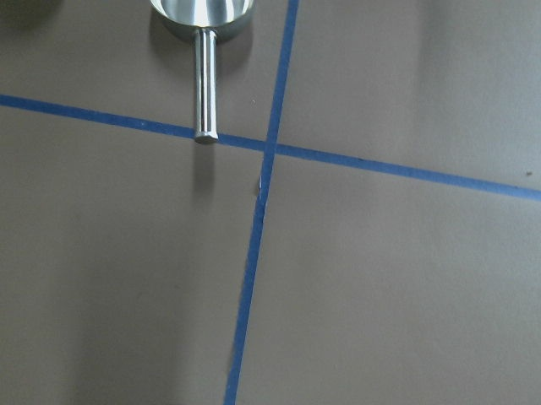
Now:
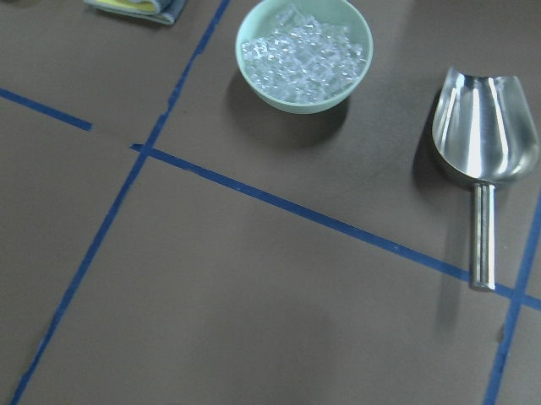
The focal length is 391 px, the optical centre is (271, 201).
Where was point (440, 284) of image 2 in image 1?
[193, 152]
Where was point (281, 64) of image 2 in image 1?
out of view
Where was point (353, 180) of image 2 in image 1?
[86, 59]
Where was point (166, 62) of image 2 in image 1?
out of view
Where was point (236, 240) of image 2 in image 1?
out of view
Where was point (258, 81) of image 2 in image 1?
out of view
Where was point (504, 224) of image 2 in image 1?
[250, 79]
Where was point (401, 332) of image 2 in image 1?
[159, 208]
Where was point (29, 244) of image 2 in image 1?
out of view
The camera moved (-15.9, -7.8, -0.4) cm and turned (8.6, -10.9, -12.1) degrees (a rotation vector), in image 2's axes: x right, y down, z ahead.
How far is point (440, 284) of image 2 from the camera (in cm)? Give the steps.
In image 1: (193, 152)
Lens distortion: small
Corrected for the turn = (193, 152) rotated by (-8.6, 10.9, 12.1) degrees = (274, 204)
Disparity in x = 274 - 440 = -166 px
Pixels from centre = 274 - 271 = 3 px
Depth = (focal length · move right - pixels from centre · move ahead) / disparity = (391 · (-15.9) - 3 · (-0.4)) / (-166) = (-6216.9 - (-1.2)) / (-166) = -6215.7 / (-166) = 37.4 cm
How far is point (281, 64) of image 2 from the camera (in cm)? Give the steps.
In image 1: out of view, so can't triangulate
Depth ≈ 40.7 cm
